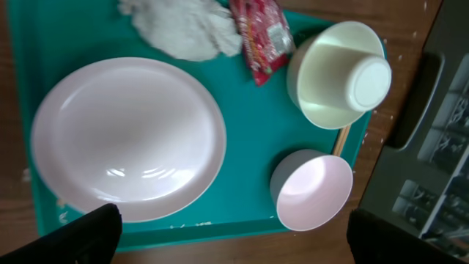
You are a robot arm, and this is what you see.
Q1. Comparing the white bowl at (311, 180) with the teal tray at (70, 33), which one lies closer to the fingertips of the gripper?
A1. The teal tray.

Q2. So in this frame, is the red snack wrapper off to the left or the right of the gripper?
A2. Right.

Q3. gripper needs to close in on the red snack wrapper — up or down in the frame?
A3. Up.

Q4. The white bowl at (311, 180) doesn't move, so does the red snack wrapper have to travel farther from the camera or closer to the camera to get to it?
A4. Farther.

